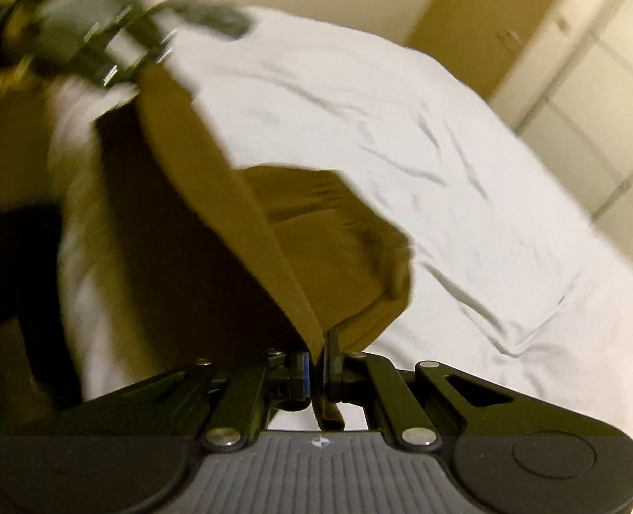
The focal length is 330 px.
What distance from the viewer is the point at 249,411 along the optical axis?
0.067 m

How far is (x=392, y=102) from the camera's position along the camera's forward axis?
683 mm

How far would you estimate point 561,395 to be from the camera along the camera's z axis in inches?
12.69

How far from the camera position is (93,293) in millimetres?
224

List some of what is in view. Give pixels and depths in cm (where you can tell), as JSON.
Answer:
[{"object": "brown garment", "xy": [316, 213]}, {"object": "bed", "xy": [457, 164], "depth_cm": 62.0}]

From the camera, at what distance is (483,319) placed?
379mm

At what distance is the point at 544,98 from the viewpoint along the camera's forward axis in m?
1.503

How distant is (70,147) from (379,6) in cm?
221.7

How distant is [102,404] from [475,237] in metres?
0.524

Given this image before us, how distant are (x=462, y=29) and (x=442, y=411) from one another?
254.5cm

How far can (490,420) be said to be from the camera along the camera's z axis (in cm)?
5.9

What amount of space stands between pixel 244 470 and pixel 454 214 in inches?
20.34

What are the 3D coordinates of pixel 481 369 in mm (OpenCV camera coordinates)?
(190, 129, 328)

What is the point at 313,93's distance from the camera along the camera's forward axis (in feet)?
1.881

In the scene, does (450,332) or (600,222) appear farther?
(600,222)

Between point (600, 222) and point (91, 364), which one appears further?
point (600, 222)

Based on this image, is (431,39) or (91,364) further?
(431,39)

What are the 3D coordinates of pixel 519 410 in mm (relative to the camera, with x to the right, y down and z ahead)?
(47, 35, 60)
